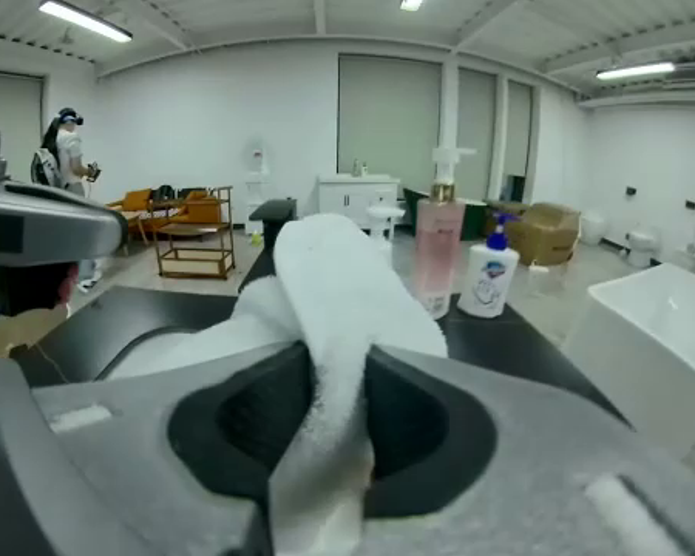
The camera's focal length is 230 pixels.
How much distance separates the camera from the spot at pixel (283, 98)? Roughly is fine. 2.5 m
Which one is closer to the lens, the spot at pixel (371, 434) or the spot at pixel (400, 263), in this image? The spot at pixel (371, 434)
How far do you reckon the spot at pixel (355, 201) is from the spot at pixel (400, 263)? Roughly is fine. 1.0 m
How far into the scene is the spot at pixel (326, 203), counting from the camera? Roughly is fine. 2.8 m
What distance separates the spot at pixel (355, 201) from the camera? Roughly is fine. 2.8 m
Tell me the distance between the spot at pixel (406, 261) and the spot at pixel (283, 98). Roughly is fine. 2.7 m
